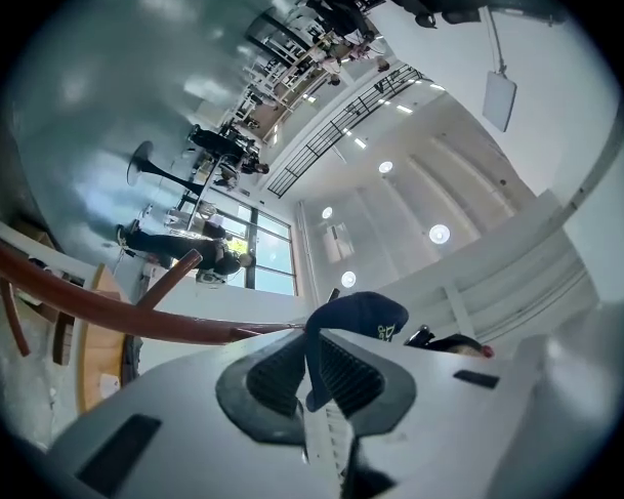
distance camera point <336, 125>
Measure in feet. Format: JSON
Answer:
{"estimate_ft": 16.9}
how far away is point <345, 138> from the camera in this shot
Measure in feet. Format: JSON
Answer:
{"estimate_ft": 19.0}
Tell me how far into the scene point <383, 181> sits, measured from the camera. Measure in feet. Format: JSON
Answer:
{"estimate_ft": 19.5}
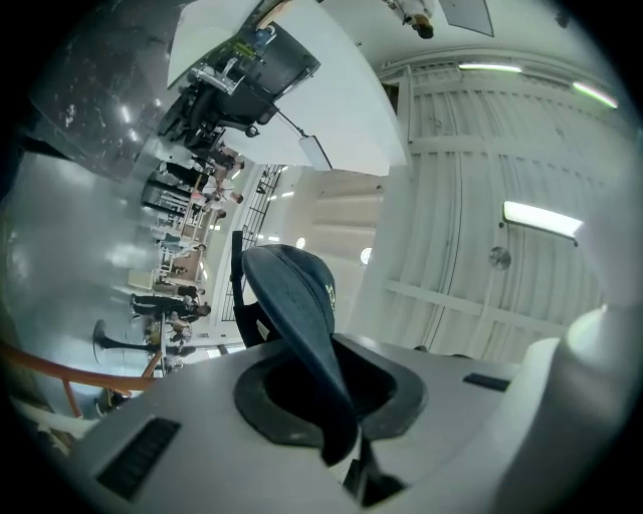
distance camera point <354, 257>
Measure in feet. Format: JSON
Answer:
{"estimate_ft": 19.9}
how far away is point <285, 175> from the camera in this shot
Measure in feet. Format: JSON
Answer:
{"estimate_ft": 24.5}
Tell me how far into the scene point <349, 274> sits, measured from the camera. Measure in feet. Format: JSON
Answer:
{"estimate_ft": 19.5}
